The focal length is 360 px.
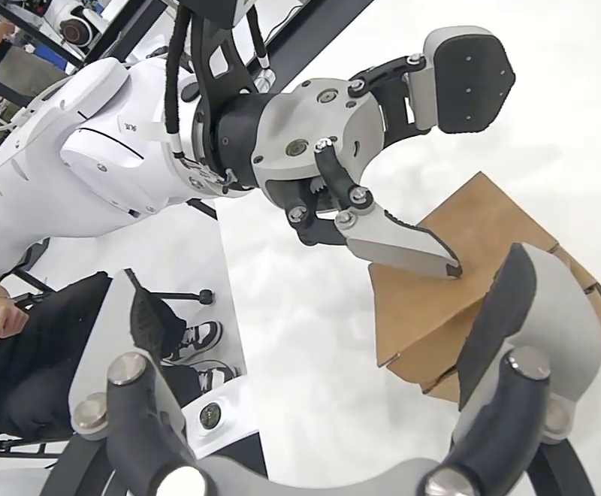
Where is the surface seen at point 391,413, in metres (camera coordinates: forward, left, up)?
(0.255, -0.062, -0.118)

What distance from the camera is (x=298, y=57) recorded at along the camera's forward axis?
0.881 meters

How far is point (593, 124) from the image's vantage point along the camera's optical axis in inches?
9.19

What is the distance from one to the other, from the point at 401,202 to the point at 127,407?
27.8 centimetres

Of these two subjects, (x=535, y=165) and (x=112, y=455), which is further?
(x=535, y=165)

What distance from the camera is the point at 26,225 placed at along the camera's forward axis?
12.90 inches

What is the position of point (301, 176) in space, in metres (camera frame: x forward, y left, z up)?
(0.178, 0.001, 0.033)

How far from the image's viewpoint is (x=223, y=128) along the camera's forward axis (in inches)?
8.15

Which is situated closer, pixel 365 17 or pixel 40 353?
pixel 365 17

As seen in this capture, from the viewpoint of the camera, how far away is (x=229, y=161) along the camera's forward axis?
21.3 cm

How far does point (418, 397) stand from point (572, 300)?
193 millimetres

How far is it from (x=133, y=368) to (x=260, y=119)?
148mm

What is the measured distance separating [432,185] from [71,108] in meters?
0.274

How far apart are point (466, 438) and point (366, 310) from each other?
23.2 cm

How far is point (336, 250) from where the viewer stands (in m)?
0.342

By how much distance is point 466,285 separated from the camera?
14.9 cm

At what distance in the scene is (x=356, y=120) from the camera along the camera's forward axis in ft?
0.602

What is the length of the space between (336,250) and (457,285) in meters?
0.193

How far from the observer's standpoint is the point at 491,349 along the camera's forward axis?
83 mm

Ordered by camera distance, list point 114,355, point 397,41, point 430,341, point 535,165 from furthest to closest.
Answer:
point 397,41 > point 535,165 > point 430,341 > point 114,355

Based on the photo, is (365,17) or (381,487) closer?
(381,487)

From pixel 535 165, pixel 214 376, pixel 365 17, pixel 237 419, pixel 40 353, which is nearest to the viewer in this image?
pixel 535 165

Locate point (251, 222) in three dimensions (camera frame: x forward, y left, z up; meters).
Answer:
(0.437, 0.063, 0.026)
